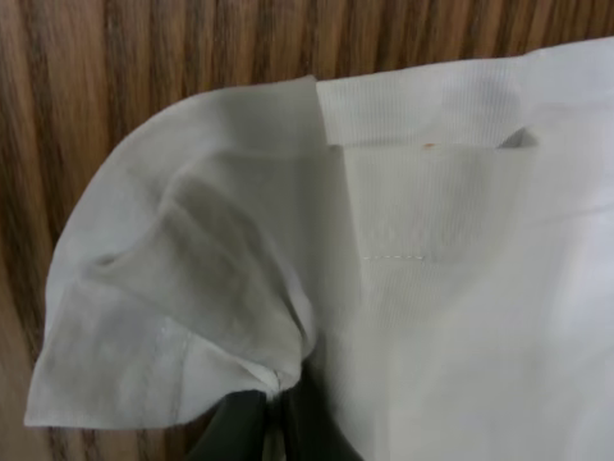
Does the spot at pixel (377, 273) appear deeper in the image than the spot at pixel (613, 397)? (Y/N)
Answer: N
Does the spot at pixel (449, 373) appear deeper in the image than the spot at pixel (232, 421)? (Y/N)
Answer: Y
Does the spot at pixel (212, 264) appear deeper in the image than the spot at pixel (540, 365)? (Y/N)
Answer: N
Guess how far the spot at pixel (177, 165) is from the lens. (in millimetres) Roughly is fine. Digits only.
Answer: 72
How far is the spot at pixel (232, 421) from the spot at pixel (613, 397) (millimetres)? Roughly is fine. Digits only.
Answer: 127
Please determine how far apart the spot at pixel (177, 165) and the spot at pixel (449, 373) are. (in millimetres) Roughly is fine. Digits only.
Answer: 86
